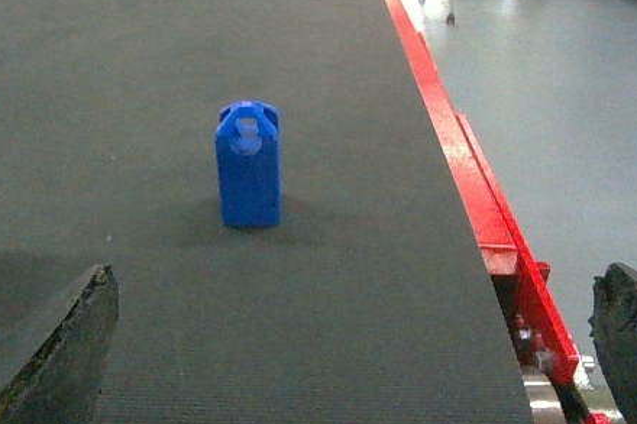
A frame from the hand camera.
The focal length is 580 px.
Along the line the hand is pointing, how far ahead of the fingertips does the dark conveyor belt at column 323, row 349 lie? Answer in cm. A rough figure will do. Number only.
18
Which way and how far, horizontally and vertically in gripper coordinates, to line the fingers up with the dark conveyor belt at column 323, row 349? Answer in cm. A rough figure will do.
1 right, 22 down
